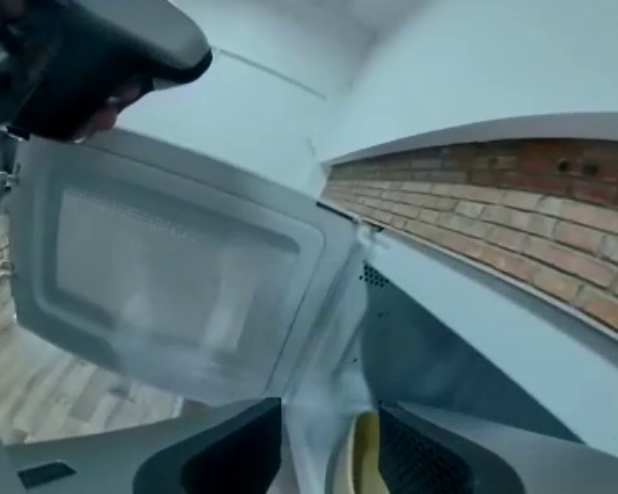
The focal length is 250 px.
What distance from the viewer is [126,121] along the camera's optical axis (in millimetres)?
2230

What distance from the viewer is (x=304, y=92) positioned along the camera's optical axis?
2476 millimetres

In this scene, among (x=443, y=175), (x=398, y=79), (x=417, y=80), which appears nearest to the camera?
(x=443, y=175)

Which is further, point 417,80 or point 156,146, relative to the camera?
point 417,80

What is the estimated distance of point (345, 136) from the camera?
1943mm

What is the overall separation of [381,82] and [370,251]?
1857mm

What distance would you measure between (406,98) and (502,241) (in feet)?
3.015

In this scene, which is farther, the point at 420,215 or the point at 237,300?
the point at 420,215

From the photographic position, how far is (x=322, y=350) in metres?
0.241

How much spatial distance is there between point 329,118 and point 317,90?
0.324m

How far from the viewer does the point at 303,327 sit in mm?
232

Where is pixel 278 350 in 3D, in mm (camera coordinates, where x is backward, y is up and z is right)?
(-238, -105, -32)

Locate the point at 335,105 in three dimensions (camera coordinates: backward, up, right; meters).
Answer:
(-2.552, 1.551, 0.266)

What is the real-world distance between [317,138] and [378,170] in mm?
1377

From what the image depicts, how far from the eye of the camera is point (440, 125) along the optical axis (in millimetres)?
770

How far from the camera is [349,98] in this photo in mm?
2399

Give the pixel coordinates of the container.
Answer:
[368,488]

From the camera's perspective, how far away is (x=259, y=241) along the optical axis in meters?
0.206
